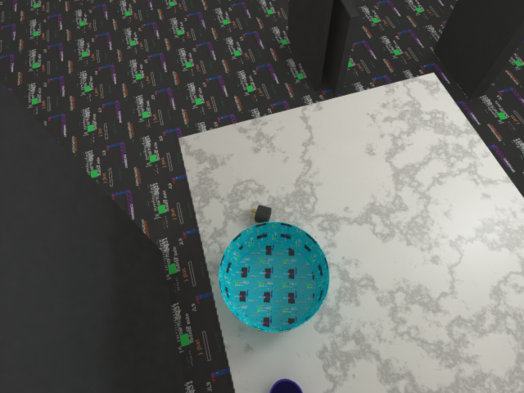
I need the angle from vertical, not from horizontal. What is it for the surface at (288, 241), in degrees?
16
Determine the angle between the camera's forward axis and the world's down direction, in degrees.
27
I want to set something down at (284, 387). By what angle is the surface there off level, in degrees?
0
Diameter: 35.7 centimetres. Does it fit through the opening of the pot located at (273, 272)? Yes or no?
no
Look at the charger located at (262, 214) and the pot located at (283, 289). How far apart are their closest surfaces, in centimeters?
4.5
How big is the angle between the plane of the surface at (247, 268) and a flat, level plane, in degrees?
0
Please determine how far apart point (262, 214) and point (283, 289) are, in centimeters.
20.5
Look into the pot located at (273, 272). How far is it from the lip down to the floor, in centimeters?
11.3
